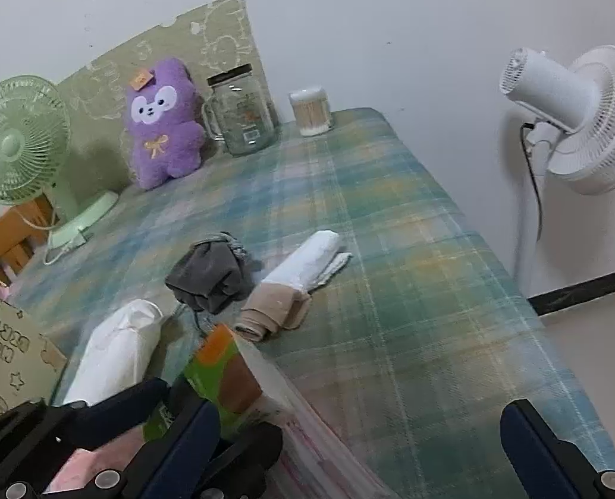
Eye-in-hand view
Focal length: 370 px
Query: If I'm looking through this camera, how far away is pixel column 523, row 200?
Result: It's roughly 29.4 in from the lens.
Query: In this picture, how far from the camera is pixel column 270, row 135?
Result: Roughly 22.5 in from the viewpoint.
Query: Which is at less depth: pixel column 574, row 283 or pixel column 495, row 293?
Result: Pixel column 495, row 293 is closest.
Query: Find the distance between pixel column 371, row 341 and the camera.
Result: The depth is 7.3 in.
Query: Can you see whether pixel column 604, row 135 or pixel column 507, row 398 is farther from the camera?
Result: Pixel column 604, row 135, by depth.
